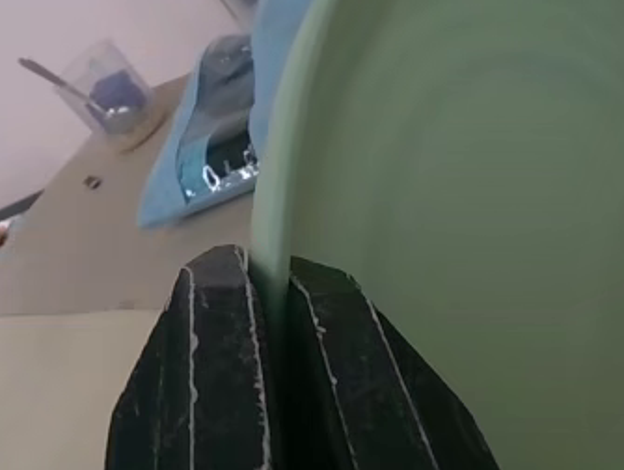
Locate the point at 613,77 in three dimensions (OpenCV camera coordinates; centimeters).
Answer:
(6.4, -3.4, 16.8)

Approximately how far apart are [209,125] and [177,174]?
5.2 centimetres

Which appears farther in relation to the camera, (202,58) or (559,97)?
(202,58)

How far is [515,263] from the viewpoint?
145 mm

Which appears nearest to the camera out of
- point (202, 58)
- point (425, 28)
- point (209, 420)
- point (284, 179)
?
point (209, 420)

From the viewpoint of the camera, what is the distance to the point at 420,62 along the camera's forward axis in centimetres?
13.2

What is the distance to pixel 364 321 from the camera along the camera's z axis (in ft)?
0.250

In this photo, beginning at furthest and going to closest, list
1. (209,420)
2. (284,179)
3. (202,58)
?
(202,58) > (284,179) > (209,420)

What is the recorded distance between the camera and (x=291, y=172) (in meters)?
0.089

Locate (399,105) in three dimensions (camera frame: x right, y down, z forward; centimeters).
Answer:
(1.5, -2.2, 12.9)

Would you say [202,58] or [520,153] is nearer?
[520,153]

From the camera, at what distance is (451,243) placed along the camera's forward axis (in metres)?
0.135

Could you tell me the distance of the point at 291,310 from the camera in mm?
82

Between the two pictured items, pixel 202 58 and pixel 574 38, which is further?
pixel 202 58

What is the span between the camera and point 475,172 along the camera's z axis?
5.56 inches

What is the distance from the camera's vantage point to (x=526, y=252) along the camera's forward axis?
0.147 m

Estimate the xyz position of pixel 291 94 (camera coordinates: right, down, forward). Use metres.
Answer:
(-0.003, -0.017, 0.091)

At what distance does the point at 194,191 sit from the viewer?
0.576 meters

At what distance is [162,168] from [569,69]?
48.2cm

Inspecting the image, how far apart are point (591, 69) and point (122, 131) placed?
27.17 inches

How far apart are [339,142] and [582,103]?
2.74 inches

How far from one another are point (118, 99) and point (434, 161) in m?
0.697

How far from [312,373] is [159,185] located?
543mm
